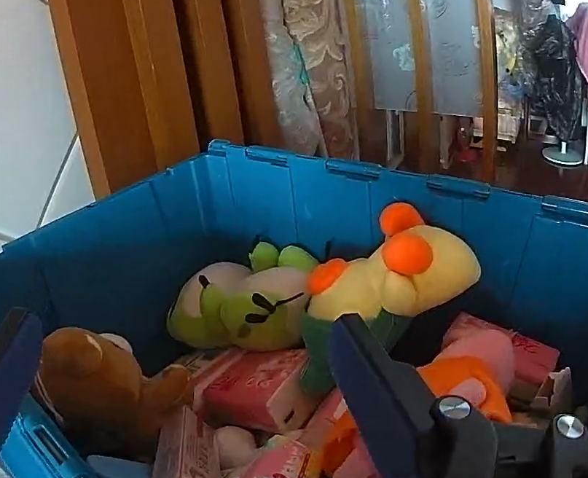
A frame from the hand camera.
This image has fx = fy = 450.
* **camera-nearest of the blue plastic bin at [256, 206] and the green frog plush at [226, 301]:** the green frog plush
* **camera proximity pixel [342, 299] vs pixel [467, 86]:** pixel [342, 299]
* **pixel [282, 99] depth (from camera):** 101.7 cm
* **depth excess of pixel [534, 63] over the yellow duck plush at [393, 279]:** 239.5 cm
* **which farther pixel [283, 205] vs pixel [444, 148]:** pixel [444, 148]
